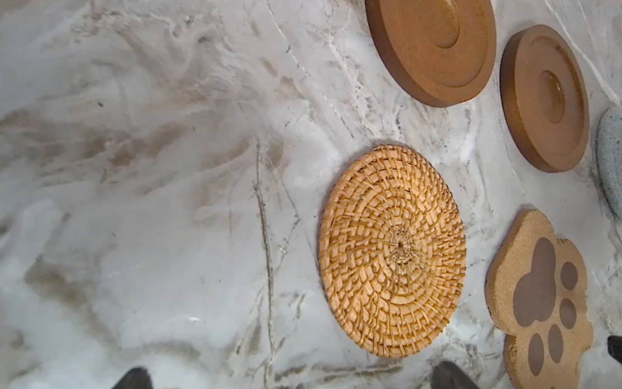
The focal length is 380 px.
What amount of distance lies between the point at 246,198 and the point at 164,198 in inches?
1.42

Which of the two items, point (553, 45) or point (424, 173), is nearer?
point (424, 173)

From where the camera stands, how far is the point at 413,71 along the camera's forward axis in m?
0.220

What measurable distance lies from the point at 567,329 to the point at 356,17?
261 millimetres

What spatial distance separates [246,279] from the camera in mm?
169

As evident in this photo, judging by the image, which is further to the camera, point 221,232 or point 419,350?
point 419,350

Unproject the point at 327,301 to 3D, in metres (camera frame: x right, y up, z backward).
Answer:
(0.007, -0.049, -0.191)

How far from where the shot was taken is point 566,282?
0.300 m

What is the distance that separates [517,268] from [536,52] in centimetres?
15.8

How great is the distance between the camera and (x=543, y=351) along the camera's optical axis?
27.8 cm

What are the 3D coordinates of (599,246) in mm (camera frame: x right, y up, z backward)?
(249, -41, -347)

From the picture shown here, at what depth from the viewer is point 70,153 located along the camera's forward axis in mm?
133

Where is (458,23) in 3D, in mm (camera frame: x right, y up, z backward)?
(97, 106, -250)

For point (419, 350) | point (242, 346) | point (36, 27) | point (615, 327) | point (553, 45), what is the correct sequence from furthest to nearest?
point (615, 327) → point (553, 45) → point (419, 350) → point (242, 346) → point (36, 27)

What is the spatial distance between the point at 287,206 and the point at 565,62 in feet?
0.928

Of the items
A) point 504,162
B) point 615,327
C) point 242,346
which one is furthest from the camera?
point 615,327

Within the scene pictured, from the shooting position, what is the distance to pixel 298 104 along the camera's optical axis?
0.618ft

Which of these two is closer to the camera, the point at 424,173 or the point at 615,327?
the point at 424,173

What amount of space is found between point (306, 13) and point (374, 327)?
156 millimetres

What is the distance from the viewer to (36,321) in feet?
0.415

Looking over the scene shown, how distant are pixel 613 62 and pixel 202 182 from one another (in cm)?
44.1

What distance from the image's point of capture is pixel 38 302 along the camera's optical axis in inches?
5.01

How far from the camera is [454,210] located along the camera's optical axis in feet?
0.787
